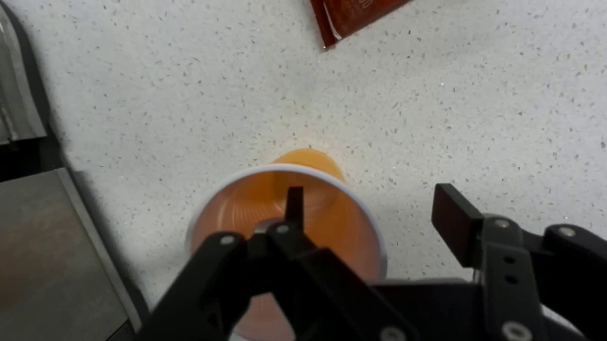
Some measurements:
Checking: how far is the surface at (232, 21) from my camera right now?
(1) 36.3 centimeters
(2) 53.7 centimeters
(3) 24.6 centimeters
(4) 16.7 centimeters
3
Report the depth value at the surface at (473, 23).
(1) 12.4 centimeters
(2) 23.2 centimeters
2
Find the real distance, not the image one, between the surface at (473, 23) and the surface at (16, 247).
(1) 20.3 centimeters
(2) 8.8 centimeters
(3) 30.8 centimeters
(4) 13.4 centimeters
3
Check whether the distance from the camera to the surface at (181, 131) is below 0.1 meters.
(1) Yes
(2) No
2
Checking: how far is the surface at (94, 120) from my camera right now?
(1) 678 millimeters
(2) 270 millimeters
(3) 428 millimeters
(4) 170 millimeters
2
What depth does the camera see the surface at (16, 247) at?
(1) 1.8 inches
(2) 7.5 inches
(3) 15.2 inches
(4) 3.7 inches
2
